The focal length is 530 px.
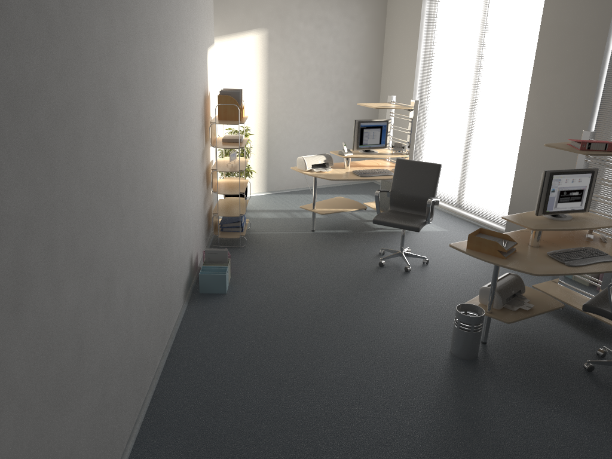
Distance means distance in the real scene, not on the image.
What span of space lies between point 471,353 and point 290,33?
5.20 m

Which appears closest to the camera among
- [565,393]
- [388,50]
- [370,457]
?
[370,457]

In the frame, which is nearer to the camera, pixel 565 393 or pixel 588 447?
pixel 588 447

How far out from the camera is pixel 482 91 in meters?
6.81

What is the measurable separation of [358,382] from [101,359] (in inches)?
71.1

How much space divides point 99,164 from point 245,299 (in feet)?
8.25

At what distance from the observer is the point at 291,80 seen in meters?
7.60

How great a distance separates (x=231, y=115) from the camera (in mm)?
5622

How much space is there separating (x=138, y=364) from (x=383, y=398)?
1.60m

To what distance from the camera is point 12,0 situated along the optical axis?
168 centimetres

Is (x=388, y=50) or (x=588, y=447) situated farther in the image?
(x=388, y=50)

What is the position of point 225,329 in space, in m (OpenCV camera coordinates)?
(-0.65, 0.81, 4.28)

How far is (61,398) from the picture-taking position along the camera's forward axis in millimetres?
2121

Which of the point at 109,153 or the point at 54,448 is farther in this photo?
the point at 109,153

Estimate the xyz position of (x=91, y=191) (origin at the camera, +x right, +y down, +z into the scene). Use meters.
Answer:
(-0.97, -0.17, 2.39)

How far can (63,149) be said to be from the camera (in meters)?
2.08

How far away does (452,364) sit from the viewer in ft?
12.8

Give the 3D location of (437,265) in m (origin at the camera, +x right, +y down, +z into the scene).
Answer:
(1.41, 0.38, 5.66)

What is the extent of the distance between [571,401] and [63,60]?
142 inches

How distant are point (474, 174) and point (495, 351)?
11.1 feet

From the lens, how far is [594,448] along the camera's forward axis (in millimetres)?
3151

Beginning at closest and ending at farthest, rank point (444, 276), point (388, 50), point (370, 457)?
point (370, 457)
point (444, 276)
point (388, 50)

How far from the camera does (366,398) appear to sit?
3514 mm
